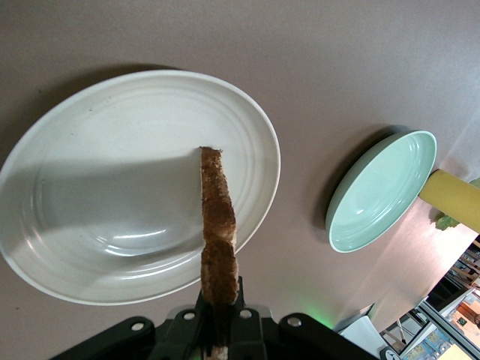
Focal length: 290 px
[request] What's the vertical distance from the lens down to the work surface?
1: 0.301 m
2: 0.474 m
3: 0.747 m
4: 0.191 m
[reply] 4
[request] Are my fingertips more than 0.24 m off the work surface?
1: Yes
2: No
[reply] 2
